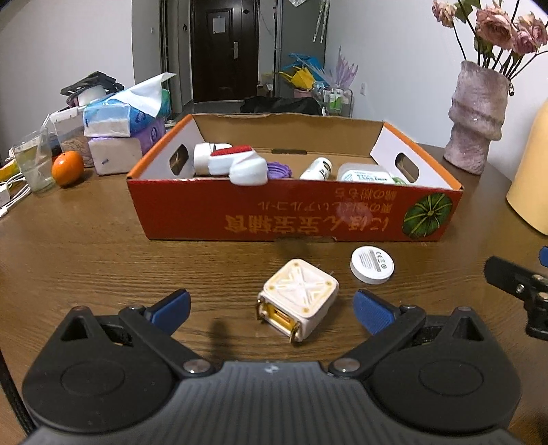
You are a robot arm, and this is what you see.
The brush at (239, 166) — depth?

Approx. 16.0 cm.

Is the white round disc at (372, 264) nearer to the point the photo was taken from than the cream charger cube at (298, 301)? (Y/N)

N.

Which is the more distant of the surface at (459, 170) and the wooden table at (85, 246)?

The surface at (459, 170).

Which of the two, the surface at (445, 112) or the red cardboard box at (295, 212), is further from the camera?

The surface at (445, 112).

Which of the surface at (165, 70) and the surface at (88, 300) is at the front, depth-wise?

The surface at (88, 300).

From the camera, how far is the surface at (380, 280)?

Approx. 20.3 cm.

